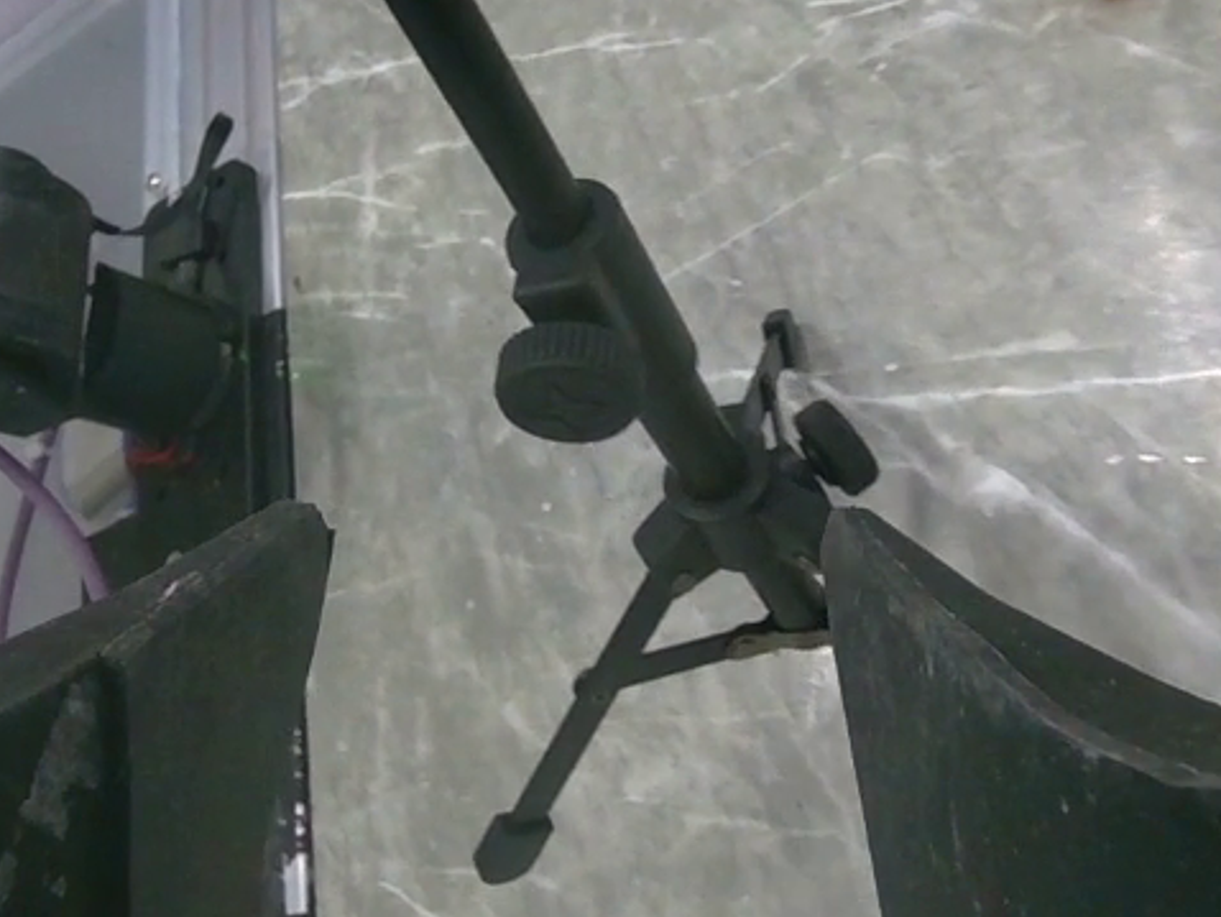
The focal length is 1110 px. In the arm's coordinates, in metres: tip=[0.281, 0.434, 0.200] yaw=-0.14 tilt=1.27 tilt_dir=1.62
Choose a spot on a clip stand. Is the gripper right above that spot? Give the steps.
Clip stand: at (596, 371)
Spot straight below the gripper: (952, 653)
Error right in the picture ≈ -0.003 m
Error up in the picture ≈ 0.026 m
Picture right, in the arm's axes = (cos(yaw), sin(yaw)) = (cos(-0.14), sin(-0.14)) = (0.990, -0.140)
Picture up, in the arm's axes = (-sin(yaw), cos(yaw)) = (0.140, 0.990)
Move = error right * picture right + error up * picture up = -0.003 * (0.990, -0.140) + 0.026 * (0.140, 0.990) = (0.001, 0.026) m
Goal = tip + move = (0.281, 0.434) + (0.001, 0.026) = (0.282, 0.460) m
Distance to move = sqrt(0.001^2 + 0.026^2) = 0.026 m
Lined up (within 0.02 m)? 0.026 >= 0.02, so no
